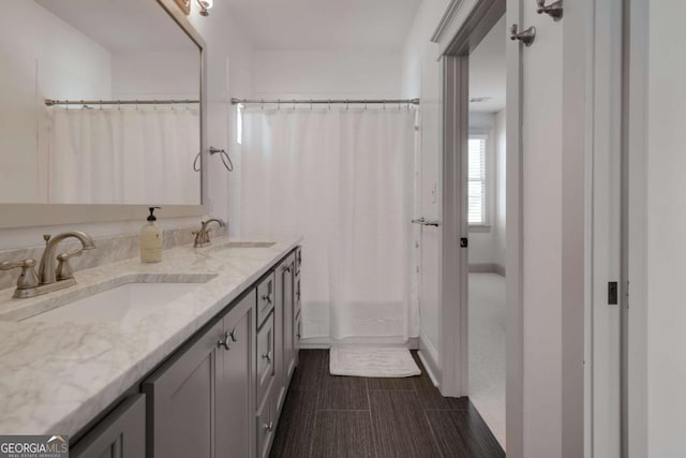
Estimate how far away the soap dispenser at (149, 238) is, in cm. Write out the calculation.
Edges: (151, 206), (151, 263)
Actual size ≈ 22.0 cm
Size in the image = 263 − 206 = 57 px
Focal length ≈ 340 px
Depth = focal length × actual size ÷ size in the image = 340 × 22.0 ÷ 57 = 131.2 cm
